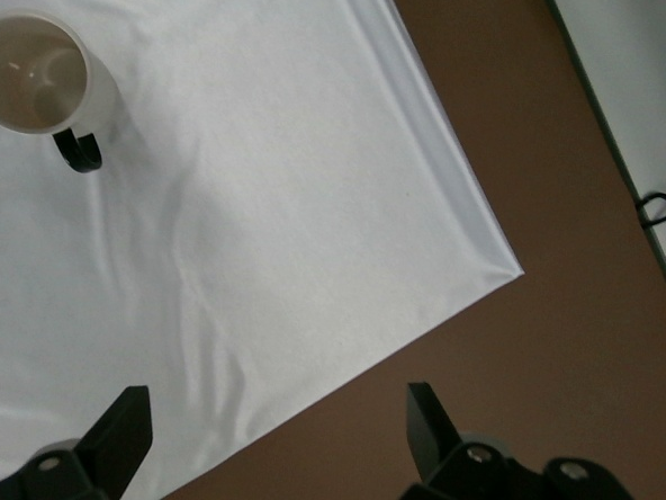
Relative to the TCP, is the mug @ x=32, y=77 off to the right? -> No.
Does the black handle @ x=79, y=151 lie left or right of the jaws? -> left
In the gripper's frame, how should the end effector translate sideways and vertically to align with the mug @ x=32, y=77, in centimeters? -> 25 left, then 18 up
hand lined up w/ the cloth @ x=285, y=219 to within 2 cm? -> No.
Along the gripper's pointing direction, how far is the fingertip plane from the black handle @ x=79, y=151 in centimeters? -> 22
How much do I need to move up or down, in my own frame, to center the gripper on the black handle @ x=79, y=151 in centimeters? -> 10 up
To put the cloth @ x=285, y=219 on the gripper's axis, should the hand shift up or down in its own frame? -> up
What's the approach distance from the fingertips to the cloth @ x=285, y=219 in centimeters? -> 31
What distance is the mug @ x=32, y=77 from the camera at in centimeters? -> 41
